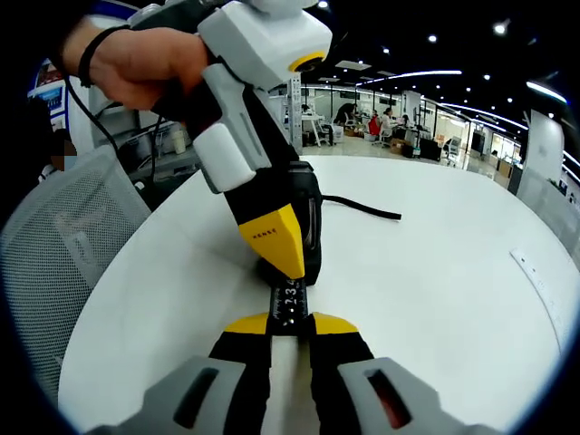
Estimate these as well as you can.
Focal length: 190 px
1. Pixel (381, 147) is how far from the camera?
around 4.249 metres
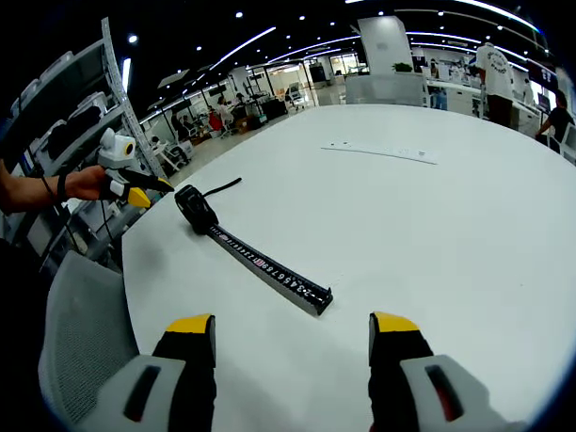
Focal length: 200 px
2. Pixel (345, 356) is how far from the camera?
around 0.140 metres
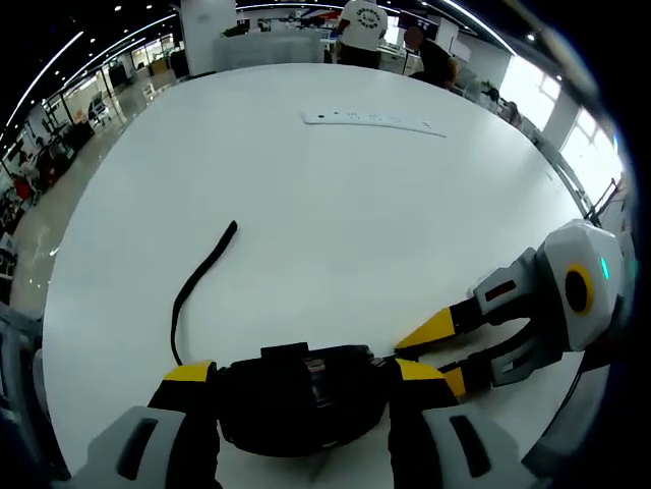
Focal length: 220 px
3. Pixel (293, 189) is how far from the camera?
around 0.220 metres
